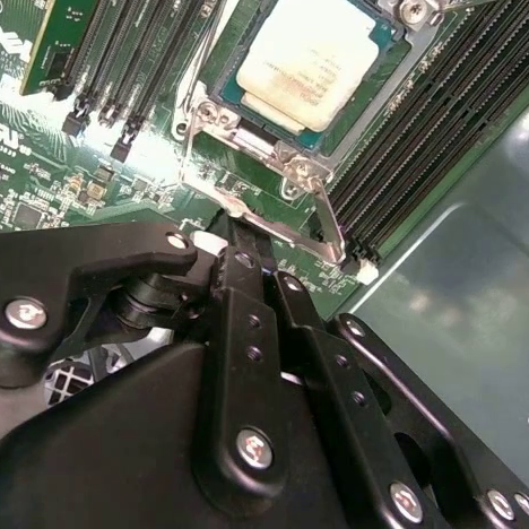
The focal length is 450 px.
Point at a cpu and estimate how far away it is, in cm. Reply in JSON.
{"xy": [311, 52], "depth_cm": 16.6}
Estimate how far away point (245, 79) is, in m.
0.170
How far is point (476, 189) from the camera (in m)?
0.192
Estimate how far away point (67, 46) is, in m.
0.158
